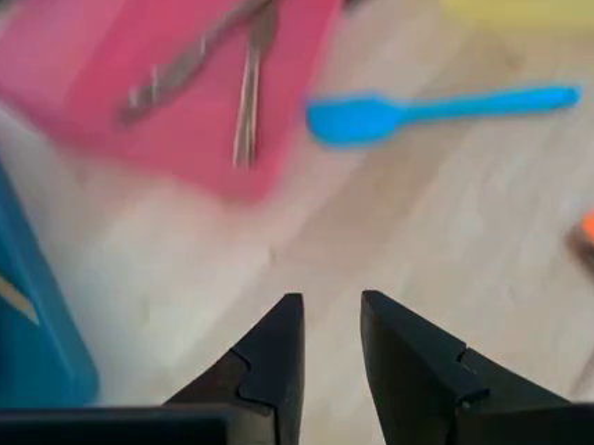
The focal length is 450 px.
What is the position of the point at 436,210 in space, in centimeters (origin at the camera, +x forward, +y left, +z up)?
(30.3, -9.3, 0.8)

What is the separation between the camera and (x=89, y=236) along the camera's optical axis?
0.924 ft

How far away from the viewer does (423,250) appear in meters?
0.292

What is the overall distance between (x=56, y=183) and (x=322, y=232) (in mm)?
180

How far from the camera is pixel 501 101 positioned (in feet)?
1.095

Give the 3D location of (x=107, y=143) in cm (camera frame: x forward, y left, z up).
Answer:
(30.8, 13.1, 5.5)

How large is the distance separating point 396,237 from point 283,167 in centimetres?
8.9

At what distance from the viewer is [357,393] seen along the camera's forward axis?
25.6 centimetres

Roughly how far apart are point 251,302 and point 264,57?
0.189 m

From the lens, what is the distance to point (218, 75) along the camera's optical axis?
33.4 cm

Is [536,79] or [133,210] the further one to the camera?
[536,79]

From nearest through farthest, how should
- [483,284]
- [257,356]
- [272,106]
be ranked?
[257,356] < [483,284] < [272,106]

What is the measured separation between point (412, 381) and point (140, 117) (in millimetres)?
294

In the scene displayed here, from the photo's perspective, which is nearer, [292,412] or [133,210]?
[292,412]

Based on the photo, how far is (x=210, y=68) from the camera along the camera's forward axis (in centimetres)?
33.6

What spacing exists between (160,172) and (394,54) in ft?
0.660

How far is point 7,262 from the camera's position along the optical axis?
0.880ft

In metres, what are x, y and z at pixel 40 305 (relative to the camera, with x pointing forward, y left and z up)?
(0.198, 0.116, -0.038)

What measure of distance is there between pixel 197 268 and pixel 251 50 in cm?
17.5

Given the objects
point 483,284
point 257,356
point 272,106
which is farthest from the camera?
point 272,106

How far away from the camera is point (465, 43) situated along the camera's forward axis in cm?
36.1

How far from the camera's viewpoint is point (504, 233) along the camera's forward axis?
30.0 cm
